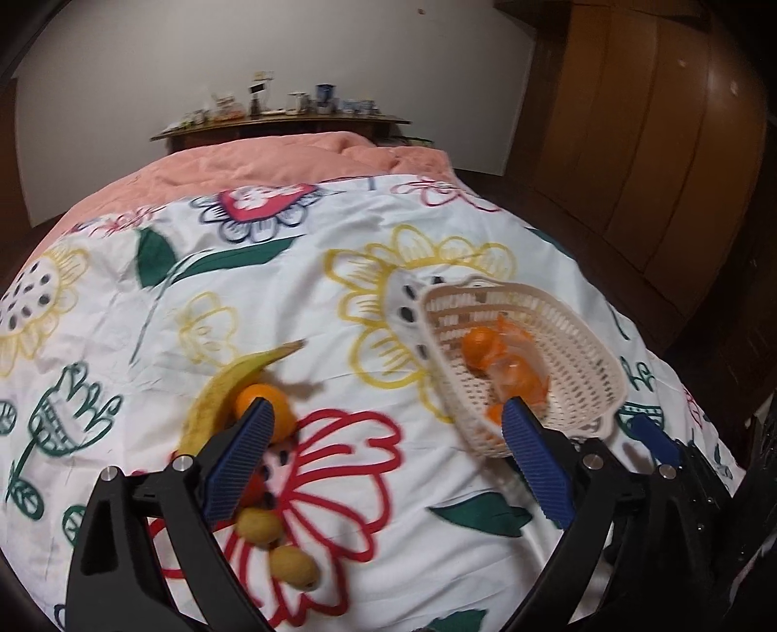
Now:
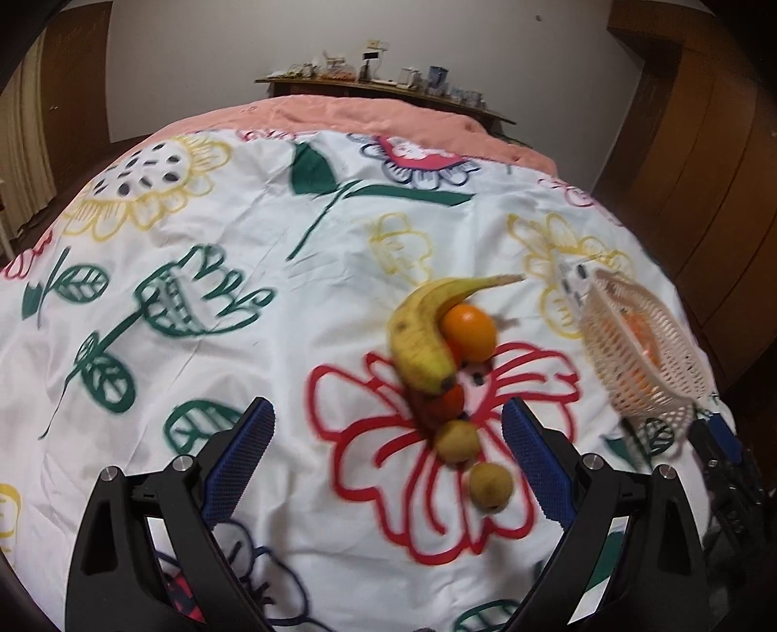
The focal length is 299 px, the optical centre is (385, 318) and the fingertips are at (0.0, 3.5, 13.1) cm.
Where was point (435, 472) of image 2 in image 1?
[247, 553]
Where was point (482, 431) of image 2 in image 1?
[288, 513]
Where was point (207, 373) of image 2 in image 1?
[81, 482]
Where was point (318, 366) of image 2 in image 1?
[134, 471]
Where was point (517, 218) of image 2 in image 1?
[338, 252]
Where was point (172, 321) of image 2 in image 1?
[54, 443]
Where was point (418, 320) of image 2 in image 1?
[196, 419]
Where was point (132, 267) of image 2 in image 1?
[28, 397]
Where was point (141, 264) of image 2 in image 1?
[33, 393]
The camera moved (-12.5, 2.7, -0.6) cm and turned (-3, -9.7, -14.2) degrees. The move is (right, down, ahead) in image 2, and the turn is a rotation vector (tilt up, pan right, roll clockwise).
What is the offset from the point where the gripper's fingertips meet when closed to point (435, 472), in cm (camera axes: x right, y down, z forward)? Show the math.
Match in image 1: (247, 553)
Lens distortion: too large to triangulate
Depth ≈ 15.5 cm
Right of the camera ≈ 2.9 cm
Down from the camera ≈ 8.9 cm
From the fingertips = (right, down, depth) − fingertips = (2.9, 8.9, 15.5) − (0.0, 3.5, 13.1) = (2.9, 5.4, 2.4) cm
Between the fingers? no
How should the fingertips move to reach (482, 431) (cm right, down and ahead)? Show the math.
Match in image 1: (288, 513)
Lens distortion: too large to triangulate
Depth ≈ 17.7 cm
Right of the camera ≈ 6.3 cm
Down from the camera ≈ 7.4 cm
From the fingertips = (right, down, depth) − fingertips = (6.3, 7.4, 17.7) − (0.0, 3.5, 13.1) = (6.3, 3.9, 4.6) cm
Between the fingers? no
